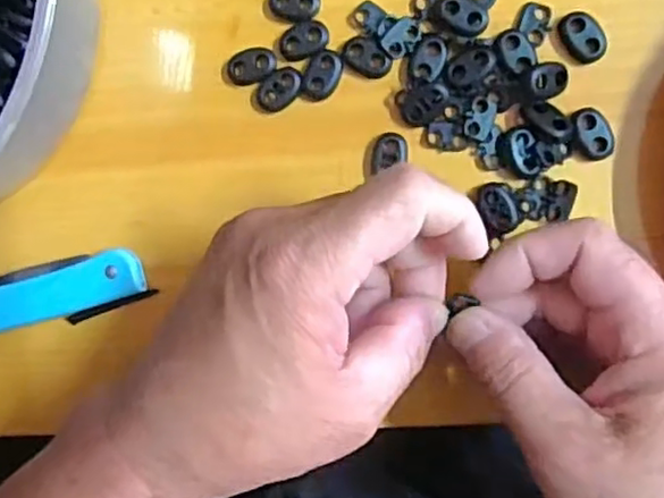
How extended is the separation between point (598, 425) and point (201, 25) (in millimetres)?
225

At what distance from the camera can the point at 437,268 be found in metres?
0.276

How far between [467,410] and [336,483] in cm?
9.1

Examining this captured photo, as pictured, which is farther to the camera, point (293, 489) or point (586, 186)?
point (293, 489)

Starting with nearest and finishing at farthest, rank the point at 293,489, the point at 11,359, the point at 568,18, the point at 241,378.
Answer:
the point at 241,378, the point at 568,18, the point at 11,359, the point at 293,489

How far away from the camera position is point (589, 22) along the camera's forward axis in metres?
0.304

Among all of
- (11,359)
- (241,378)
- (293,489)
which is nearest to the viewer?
(241,378)

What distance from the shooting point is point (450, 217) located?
241mm

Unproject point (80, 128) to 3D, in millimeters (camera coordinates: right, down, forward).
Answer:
(-113, -54, 324)

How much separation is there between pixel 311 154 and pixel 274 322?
0.118 metres

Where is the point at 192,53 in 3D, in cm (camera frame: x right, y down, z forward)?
(-6.2, -8.7, 32.4)

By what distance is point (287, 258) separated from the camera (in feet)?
0.730

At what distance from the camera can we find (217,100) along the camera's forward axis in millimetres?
324

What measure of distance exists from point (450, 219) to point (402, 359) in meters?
0.051

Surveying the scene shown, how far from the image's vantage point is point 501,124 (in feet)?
1.033

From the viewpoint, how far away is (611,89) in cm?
30.9

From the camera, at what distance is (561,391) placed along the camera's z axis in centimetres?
25.9

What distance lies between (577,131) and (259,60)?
0.136 m

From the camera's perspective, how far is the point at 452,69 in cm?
31.0

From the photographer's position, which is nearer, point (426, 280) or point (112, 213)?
point (426, 280)

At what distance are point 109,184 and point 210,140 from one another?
50 millimetres

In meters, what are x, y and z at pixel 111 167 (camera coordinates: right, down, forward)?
(-0.099, -0.037, 0.325)

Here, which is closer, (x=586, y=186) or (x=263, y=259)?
(x=263, y=259)
